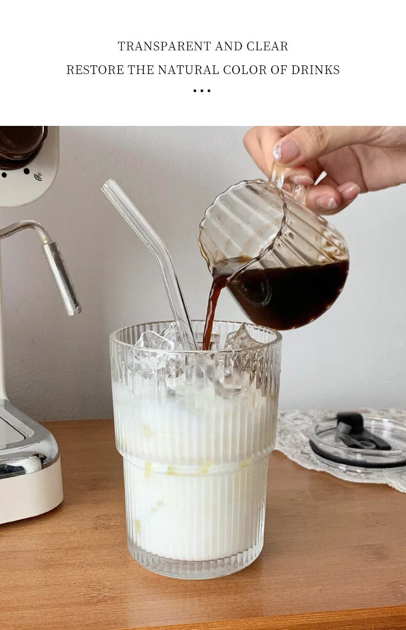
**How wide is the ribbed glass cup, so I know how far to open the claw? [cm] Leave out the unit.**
7

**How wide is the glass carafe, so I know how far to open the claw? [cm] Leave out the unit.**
6

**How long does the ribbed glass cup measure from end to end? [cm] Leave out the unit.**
12

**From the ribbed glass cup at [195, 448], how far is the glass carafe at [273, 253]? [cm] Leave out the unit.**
10

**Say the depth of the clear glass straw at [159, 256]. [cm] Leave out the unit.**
48

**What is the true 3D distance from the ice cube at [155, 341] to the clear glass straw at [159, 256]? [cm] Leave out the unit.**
4

